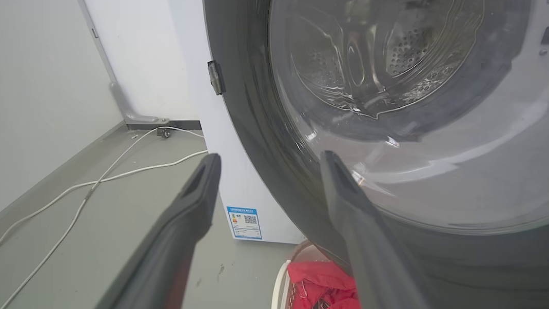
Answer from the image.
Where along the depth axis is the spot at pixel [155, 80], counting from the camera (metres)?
approx. 1.072 metres
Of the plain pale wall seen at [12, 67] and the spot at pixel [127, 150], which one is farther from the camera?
the spot at pixel [127, 150]
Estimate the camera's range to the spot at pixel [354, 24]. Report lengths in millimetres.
approx. 349 millimetres
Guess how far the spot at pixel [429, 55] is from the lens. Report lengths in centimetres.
approx. 35.9 centimetres
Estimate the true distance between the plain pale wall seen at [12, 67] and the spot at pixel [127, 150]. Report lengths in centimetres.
approx. 47.8 centimetres
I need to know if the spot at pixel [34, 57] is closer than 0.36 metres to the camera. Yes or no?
no
